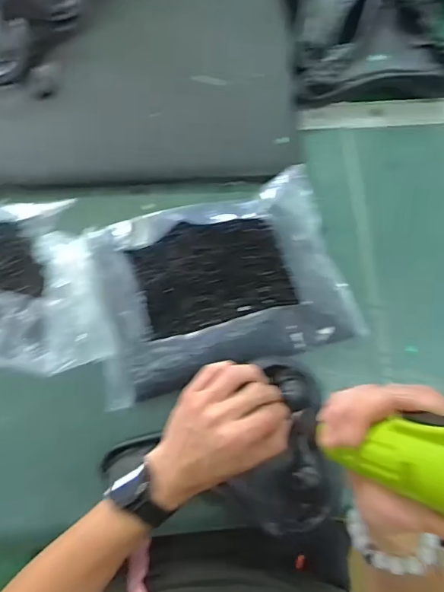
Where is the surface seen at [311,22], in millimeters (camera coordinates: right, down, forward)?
(126, -386, 611)

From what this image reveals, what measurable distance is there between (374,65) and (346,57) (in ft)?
0.132

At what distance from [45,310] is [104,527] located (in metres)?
0.247

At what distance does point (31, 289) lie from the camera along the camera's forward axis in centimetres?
53.3

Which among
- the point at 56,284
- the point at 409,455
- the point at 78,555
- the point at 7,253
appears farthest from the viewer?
the point at 7,253

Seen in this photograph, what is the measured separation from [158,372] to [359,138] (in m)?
0.422

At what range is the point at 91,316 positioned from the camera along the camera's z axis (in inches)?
20.24

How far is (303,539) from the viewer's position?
59.1 centimetres

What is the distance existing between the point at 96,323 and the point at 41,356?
0.072m

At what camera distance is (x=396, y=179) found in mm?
612

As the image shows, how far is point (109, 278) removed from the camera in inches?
20.72

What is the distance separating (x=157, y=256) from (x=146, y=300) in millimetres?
61

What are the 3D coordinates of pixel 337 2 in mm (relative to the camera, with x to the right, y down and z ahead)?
(165, -418, 618)

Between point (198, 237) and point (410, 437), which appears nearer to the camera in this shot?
point (410, 437)

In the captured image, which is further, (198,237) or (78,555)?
(198,237)

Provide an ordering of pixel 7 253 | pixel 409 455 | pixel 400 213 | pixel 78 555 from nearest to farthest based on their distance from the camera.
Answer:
pixel 409 455
pixel 78 555
pixel 7 253
pixel 400 213

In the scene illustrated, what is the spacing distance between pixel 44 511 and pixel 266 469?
0.952ft

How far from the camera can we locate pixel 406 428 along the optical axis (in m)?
0.233

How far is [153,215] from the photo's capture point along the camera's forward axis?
22.14 inches

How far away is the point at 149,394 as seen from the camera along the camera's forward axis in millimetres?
514

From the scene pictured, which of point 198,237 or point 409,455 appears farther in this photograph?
point 198,237

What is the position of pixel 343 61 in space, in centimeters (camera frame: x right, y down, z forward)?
(16.7, -32.3, 59.6)

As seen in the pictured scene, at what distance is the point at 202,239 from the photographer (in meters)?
0.546
